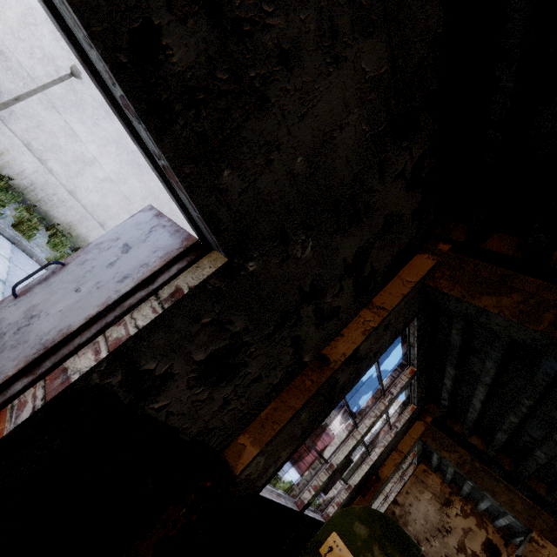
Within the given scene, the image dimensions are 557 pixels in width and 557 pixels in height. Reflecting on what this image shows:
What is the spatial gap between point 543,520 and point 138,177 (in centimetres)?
1404

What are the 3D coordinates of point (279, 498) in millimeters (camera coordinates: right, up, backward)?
(19, -3156, -4000)

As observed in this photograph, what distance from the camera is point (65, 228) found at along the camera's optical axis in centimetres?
934

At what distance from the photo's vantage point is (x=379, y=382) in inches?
188

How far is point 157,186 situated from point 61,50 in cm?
425

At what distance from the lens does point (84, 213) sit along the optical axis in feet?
31.1

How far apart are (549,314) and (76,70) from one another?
8961 millimetres

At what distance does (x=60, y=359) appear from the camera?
5.11 ft

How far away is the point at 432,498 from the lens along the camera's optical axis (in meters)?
10.4

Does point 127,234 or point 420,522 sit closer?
point 127,234

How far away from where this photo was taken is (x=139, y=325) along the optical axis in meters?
1.58

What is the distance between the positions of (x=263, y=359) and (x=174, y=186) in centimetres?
151

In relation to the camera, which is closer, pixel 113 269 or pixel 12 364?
pixel 12 364

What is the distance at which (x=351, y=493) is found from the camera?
6102 mm

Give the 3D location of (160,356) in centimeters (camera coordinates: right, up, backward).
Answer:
(-72, -48, -171)

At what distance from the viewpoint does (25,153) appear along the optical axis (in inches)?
318

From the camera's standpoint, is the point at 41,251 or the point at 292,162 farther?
the point at 41,251

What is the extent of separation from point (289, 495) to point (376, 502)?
21.9 feet

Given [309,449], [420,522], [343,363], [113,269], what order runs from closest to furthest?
[113,269] < [343,363] < [420,522] < [309,449]

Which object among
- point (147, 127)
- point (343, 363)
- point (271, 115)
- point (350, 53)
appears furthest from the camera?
point (343, 363)

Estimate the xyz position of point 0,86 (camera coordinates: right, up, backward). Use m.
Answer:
(-7.29, 5.03, -7.30)

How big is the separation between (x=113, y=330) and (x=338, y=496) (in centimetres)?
658

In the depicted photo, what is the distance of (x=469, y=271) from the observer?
297 cm
